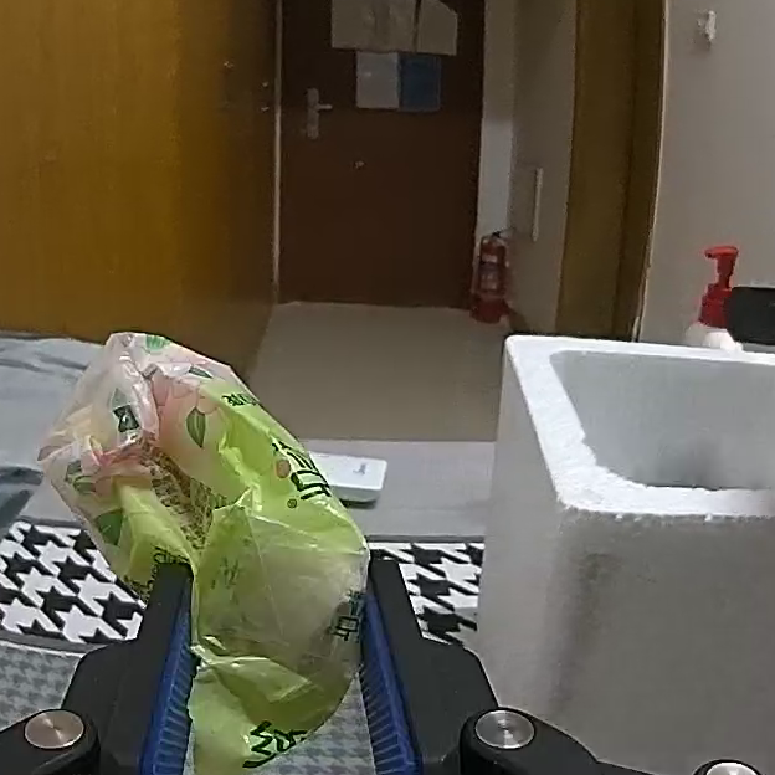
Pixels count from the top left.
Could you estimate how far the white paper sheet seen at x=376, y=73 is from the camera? about 367.2 cm
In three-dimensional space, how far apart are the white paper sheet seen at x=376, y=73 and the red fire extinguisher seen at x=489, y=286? about 123.7 cm
